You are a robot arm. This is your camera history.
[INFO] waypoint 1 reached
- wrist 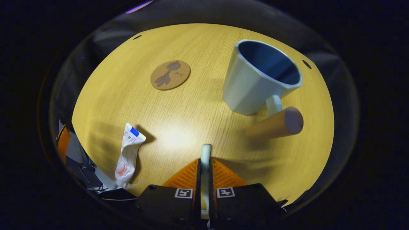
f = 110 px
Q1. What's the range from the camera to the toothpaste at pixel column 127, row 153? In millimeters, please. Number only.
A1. 116

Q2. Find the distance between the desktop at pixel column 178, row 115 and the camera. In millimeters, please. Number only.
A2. 157

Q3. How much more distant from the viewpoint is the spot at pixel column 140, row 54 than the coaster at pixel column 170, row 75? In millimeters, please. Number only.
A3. 30

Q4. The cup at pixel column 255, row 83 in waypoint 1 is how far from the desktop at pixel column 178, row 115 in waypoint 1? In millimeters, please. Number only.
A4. 120

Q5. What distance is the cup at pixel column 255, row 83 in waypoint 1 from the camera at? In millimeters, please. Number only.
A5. 72

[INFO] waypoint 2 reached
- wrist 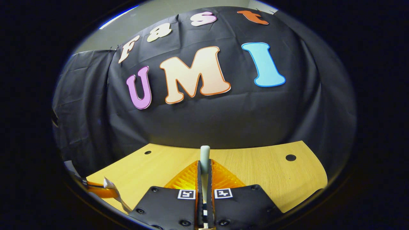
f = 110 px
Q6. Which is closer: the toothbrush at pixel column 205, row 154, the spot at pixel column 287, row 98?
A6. toothbrush at pixel column 205, row 154

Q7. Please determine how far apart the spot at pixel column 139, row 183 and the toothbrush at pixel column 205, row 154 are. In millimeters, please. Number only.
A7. 415

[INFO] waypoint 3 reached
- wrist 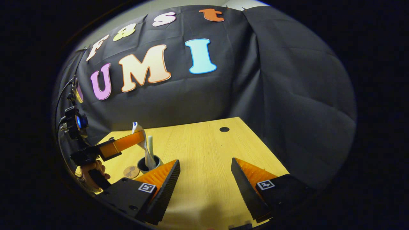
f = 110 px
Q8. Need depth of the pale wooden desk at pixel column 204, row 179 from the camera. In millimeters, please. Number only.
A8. 257

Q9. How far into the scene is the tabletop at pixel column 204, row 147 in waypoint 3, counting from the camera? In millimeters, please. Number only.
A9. 411

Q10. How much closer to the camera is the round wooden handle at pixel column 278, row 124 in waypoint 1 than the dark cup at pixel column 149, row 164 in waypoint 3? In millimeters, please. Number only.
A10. 160

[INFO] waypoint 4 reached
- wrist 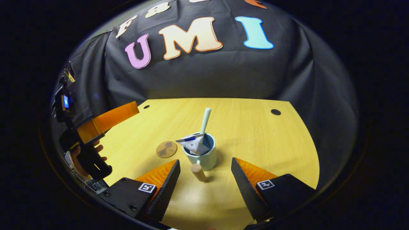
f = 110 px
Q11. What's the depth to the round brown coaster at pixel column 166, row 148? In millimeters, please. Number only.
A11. 331

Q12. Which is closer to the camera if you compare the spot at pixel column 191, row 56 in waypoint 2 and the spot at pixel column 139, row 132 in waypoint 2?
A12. spot at pixel column 191, row 56 in waypoint 2

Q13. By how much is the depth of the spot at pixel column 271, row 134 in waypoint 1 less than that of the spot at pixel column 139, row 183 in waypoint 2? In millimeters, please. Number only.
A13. 212

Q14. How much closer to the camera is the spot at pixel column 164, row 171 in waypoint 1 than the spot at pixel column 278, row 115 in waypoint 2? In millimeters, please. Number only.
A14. 264

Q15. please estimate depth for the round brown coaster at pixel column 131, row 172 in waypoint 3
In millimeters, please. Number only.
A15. 270

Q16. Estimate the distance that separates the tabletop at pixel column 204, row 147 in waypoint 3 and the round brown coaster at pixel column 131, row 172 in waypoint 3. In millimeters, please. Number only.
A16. 334

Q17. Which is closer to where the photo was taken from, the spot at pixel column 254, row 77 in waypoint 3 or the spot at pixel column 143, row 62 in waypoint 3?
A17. spot at pixel column 143, row 62 in waypoint 3

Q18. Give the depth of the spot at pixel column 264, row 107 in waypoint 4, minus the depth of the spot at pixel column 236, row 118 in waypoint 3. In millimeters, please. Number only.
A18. -180

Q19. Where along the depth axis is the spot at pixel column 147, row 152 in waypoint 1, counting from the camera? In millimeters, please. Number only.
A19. 142

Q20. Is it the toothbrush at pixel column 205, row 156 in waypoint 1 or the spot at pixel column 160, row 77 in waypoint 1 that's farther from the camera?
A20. spot at pixel column 160, row 77 in waypoint 1

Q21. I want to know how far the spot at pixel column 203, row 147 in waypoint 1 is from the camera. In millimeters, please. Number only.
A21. 137

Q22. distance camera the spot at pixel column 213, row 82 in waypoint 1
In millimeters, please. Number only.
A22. 170

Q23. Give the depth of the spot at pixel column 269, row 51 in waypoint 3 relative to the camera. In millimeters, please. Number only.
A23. 406

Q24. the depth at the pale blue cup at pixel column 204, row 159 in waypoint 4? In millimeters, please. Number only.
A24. 198

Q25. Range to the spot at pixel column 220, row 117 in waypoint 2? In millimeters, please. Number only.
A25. 489

